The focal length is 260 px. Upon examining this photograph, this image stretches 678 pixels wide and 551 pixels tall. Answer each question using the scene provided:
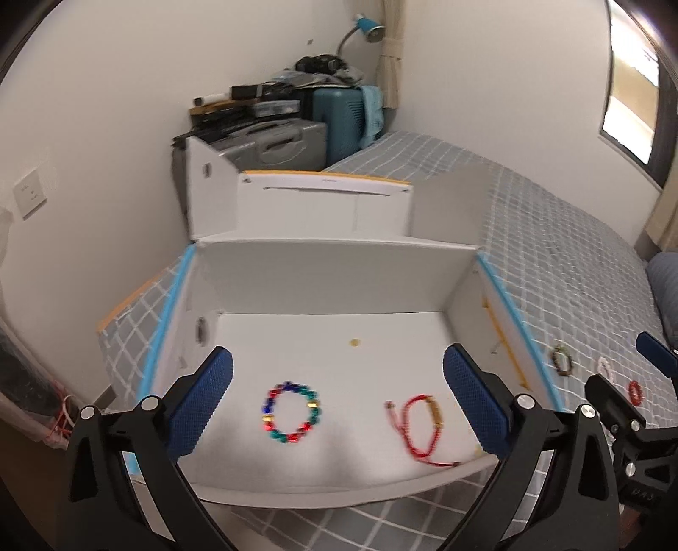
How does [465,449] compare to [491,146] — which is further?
[491,146]

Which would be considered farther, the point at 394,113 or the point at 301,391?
the point at 394,113

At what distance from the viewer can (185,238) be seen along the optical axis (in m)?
0.764

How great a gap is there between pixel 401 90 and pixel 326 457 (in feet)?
4.365

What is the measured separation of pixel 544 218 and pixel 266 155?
952mm

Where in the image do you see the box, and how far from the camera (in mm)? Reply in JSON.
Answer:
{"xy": [339, 271], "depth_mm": 292}

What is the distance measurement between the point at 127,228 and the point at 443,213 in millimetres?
789

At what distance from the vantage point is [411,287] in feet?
1.060

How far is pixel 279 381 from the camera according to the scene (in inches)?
10.60

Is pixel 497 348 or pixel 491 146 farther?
pixel 491 146

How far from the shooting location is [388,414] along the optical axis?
25.2cm

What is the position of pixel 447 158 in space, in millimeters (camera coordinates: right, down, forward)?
(442, -482, 903)

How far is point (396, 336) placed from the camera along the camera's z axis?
0.329 m

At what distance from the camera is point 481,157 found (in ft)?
3.065

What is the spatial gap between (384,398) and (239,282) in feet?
0.694

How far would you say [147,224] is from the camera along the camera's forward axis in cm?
61.3

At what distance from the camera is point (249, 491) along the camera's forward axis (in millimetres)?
177

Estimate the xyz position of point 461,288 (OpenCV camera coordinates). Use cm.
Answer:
(16.9, 1.3, 32.7)
